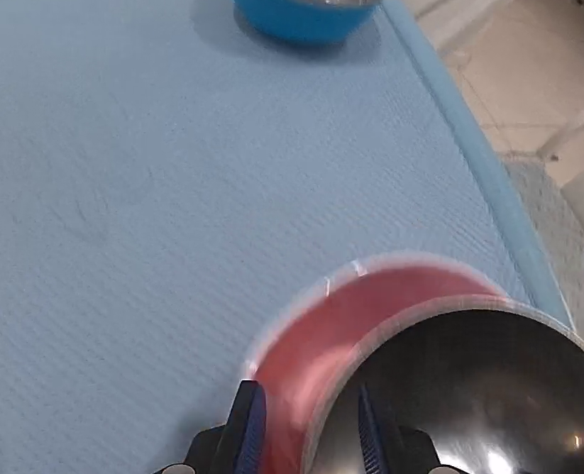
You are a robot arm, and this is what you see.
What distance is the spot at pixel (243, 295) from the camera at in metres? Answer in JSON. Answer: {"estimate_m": 0.217}
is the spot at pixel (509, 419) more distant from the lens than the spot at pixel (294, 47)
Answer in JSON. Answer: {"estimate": false}
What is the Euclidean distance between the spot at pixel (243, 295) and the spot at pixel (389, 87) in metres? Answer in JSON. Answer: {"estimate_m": 0.203}
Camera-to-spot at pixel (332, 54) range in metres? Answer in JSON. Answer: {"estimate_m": 0.318}
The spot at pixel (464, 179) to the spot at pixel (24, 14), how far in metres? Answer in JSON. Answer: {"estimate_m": 0.371}
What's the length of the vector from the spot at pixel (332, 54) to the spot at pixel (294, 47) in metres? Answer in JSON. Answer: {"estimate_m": 0.030}
